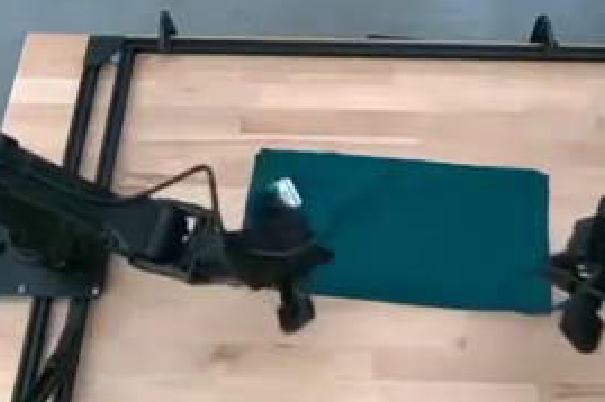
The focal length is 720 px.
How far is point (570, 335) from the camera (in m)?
0.785
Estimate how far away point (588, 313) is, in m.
0.787
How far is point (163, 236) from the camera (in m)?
0.765
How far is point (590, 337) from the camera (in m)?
0.789
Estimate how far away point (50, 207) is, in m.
0.715
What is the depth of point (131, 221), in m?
0.752
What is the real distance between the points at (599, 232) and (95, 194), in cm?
53.4
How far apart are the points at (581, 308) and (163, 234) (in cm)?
46.1
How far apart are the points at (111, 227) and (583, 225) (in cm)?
50.5
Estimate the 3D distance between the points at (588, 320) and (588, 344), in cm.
2.8
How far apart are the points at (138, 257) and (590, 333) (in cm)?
49.6
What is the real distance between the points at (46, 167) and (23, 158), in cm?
2.2
